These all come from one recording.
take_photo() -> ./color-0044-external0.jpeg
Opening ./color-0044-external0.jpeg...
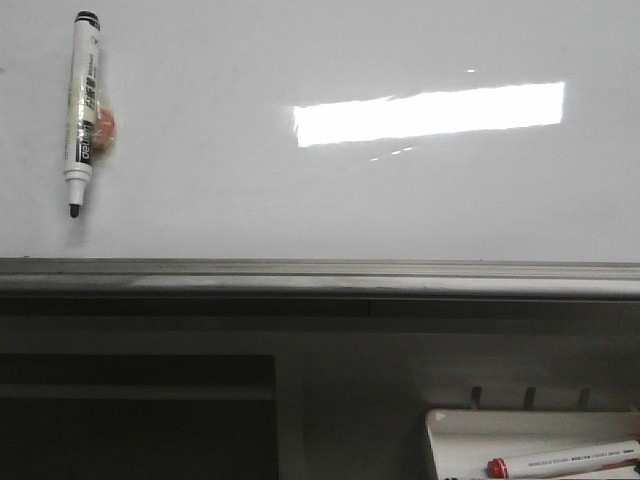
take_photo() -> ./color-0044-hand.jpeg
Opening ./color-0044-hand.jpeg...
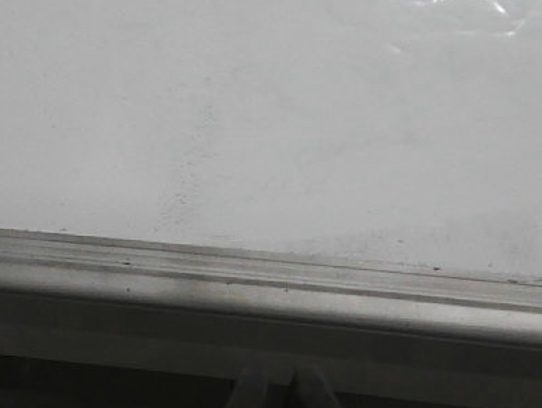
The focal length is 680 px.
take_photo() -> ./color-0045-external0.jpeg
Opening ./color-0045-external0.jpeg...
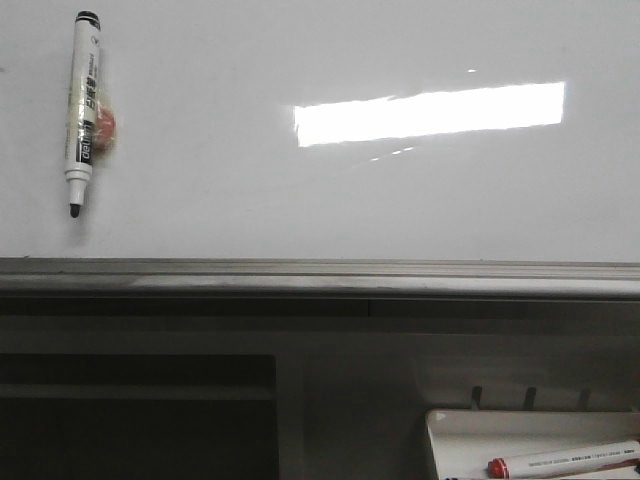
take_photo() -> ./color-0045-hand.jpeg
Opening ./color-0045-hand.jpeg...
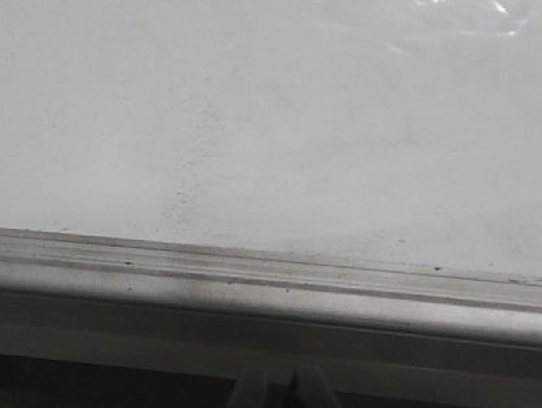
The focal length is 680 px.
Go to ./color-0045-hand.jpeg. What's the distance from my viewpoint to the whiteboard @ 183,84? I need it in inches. 8.6
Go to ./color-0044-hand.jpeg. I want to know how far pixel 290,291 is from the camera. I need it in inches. 8.1
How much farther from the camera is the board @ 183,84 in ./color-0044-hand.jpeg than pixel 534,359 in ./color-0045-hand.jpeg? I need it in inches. 1.1
